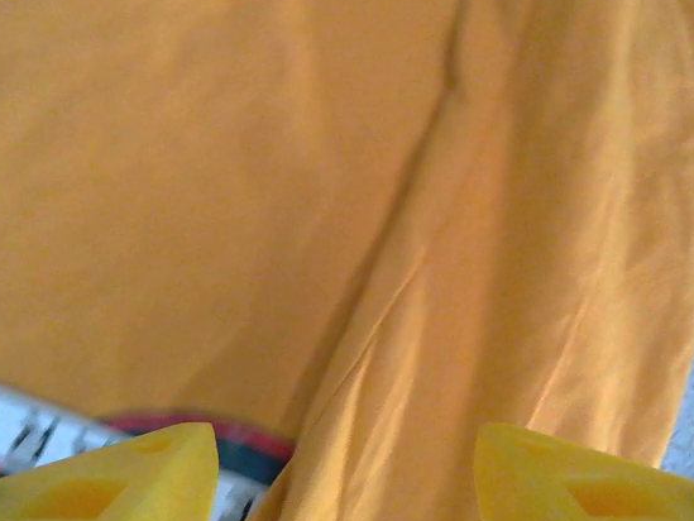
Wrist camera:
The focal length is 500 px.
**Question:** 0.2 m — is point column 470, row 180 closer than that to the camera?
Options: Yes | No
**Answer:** Yes

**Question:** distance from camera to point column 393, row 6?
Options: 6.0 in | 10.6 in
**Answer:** 6.0 in

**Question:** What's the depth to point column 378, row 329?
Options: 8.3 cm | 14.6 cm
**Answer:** 14.6 cm

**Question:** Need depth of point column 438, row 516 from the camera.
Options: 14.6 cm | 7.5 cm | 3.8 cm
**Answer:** 14.6 cm

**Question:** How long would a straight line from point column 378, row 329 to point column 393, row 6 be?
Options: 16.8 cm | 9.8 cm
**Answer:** 9.8 cm

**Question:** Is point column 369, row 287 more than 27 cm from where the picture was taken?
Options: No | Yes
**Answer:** No

